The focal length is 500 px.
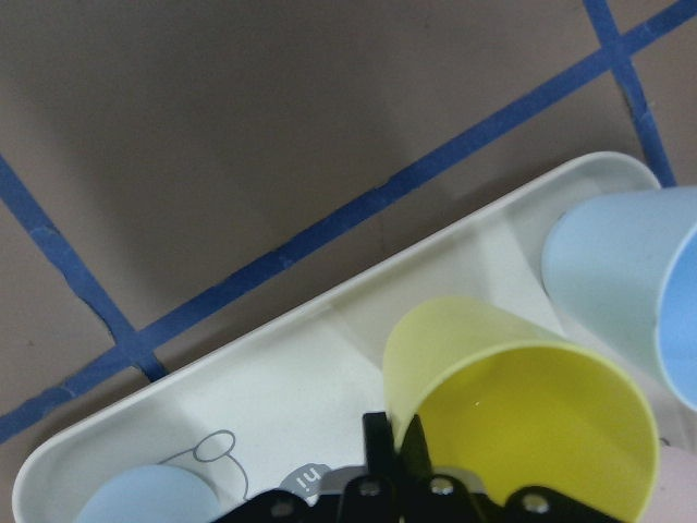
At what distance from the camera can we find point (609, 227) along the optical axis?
18.2cm

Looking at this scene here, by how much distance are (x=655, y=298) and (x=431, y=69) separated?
0.12 metres

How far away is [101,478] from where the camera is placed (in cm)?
21.3

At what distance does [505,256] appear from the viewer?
8.84 inches

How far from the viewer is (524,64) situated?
0.21m

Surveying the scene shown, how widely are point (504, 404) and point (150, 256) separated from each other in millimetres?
151

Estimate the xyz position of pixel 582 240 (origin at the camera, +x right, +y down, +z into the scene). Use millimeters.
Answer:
(89, -9, 195)

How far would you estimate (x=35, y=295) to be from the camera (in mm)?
196

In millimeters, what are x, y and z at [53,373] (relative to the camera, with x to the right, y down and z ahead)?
(-120, 44, 203)

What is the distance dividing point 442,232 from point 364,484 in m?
0.12

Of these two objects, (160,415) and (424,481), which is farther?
(160,415)

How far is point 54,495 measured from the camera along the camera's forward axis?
210 millimetres

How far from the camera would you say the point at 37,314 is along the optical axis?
0.647ft

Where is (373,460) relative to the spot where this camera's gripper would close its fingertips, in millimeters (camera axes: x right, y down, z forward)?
(-7, -7, -31)

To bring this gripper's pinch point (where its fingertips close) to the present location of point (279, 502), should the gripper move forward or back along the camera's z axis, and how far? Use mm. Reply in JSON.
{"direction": "back", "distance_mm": 54}

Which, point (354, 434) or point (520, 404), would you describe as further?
point (354, 434)

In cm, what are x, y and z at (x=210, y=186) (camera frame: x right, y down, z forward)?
(-5.6, -3.0, 20.0)

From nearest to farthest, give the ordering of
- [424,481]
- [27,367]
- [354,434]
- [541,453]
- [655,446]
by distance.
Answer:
[424,481], [655,446], [541,453], [27,367], [354,434]

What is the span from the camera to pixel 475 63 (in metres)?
0.21

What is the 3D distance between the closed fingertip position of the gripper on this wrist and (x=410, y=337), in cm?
3.9

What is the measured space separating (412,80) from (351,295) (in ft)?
0.30

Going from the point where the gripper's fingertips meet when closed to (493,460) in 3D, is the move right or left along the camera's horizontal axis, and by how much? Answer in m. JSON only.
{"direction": "right", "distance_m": 0.039}

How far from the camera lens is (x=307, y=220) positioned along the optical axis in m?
0.21

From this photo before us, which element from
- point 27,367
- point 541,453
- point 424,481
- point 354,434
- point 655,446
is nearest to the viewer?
point 424,481

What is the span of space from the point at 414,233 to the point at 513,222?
0.04 m

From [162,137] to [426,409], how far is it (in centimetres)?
14.9

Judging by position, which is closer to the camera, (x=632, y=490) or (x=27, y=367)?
(x=632, y=490)
